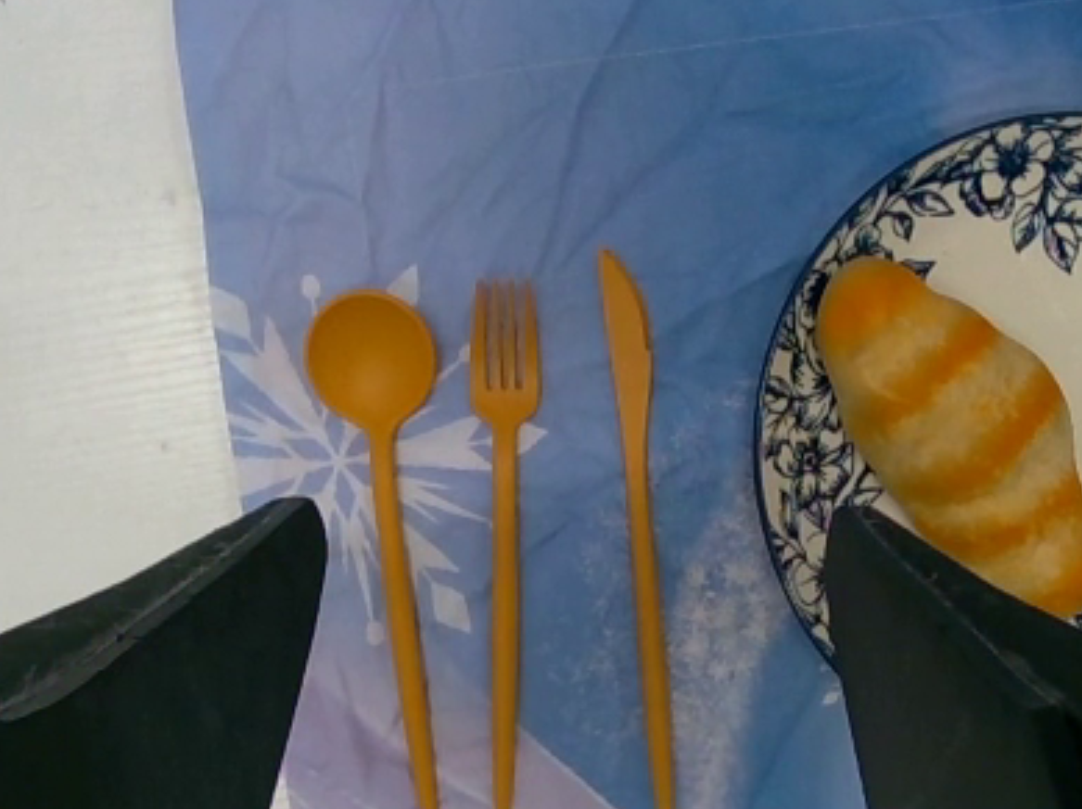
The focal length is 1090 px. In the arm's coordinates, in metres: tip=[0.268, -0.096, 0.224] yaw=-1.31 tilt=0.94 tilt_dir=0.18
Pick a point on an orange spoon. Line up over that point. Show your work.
Orange spoon: at (371, 362)
Where the gripper would land: (530, 483)
Error right in the image ≈ -0.051 m
Error up in the image ≈ 0.037 m
Image right, in the arm's axes = (cos(yaw), sin(yaw)) = (cos(-1.31), sin(-1.31)) = (0.258, -0.966)
Image up, in the arm's axes = (-sin(yaw), cos(yaw)) = (0.966, 0.258)
Move = error right * image right + error up * image up = -0.051 * (0.258, -0.966) + 0.037 * (0.966, 0.258) = (0.023, 0.059) m
New position = tip + move = (0.268, -0.096) + (0.023, 0.059) = (0.291, -0.037) m
Distance to move = sqrt(0.023^2 + 0.059^2) = 0.063 m
Already lined up (within 0.02 m)? 0.063 >= 0.02, so no
